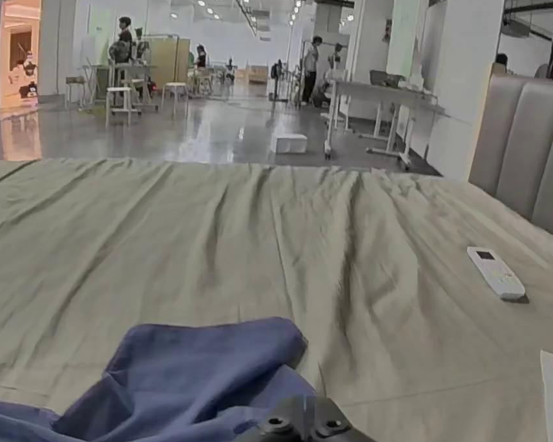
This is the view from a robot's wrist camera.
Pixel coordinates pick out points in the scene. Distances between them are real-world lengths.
**How far from the point at [288, 146] is the point at [443, 37]?**
~6.2 ft.

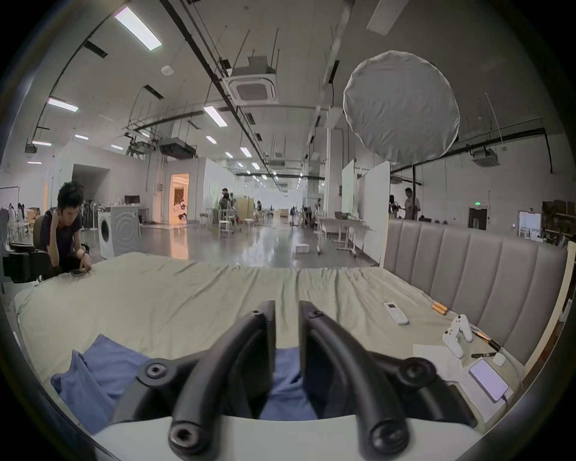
**How far from the point at [408, 298] is the point at [247, 228]?**
~19.6 ft.

